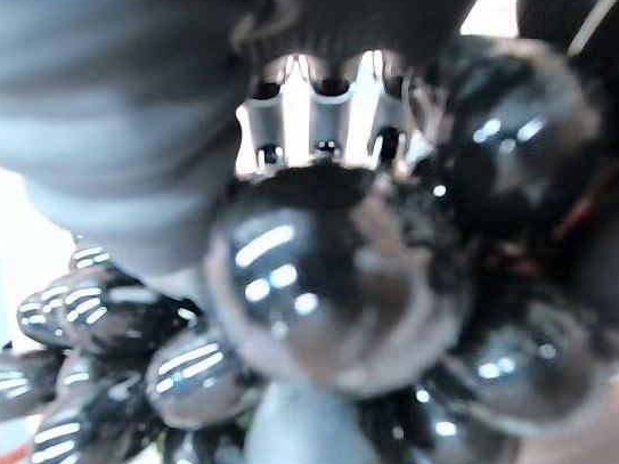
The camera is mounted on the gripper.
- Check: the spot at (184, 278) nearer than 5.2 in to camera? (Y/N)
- Y.
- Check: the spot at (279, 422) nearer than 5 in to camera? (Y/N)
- Y.
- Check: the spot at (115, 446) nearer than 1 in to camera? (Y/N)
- N.
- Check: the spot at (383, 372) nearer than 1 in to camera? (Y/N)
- N.
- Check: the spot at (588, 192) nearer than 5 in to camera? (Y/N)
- Y.
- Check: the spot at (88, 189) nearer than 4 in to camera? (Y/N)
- Y.
